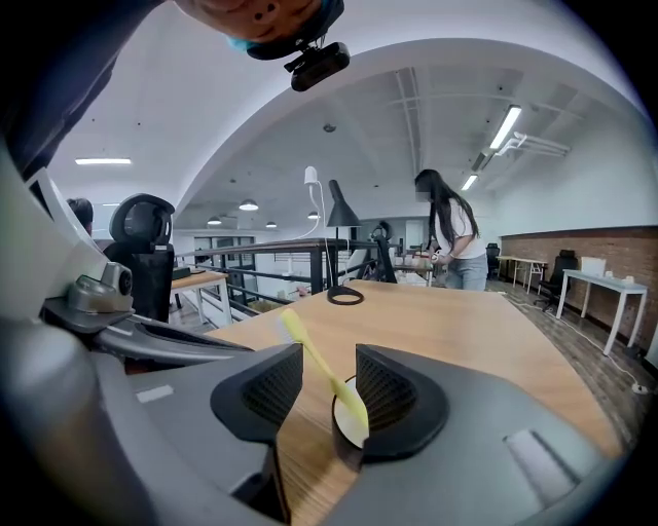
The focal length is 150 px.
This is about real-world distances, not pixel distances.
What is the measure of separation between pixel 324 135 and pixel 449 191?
2.79 metres

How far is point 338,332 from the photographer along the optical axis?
0.36 metres

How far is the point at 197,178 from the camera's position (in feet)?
5.67

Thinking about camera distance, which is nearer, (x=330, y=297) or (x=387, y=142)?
(x=330, y=297)

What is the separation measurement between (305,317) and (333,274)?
1.624 feet

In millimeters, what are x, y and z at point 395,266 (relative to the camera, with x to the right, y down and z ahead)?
(743, 26, 1653)

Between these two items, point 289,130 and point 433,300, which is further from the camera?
point 289,130

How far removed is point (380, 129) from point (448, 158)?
2.04 metres

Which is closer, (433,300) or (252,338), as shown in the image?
(252,338)

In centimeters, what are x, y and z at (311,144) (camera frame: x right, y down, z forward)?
(-36.9, -250.3, 275.4)

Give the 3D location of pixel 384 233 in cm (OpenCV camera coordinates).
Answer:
(45.2, -25.1, 121.8)

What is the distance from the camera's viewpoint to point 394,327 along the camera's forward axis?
365mm

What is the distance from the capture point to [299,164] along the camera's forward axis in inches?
135.56

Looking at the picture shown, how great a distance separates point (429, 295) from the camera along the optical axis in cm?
58.3

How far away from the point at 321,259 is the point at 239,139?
1555 mm

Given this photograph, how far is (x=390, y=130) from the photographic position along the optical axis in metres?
2.39

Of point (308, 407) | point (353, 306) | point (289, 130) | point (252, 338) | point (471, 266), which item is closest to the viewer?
point (308, 407)

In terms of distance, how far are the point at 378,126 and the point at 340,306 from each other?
11.191 ft

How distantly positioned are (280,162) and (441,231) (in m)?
3.75

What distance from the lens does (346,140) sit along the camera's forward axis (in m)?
2.69

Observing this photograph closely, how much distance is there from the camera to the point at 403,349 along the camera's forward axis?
0.887 ft

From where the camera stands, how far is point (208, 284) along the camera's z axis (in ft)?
3.38

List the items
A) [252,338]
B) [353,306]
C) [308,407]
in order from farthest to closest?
[353,306], [252,338], [308,407]
